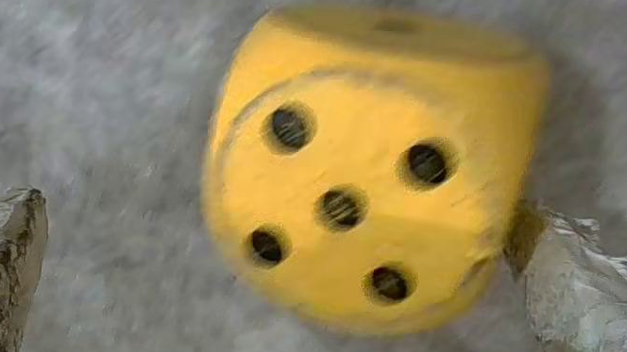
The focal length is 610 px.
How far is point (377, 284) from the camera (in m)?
0.101
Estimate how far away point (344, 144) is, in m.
0.090
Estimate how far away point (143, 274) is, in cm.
18.6
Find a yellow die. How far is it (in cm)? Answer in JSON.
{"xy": [384, 102], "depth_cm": 8.6}
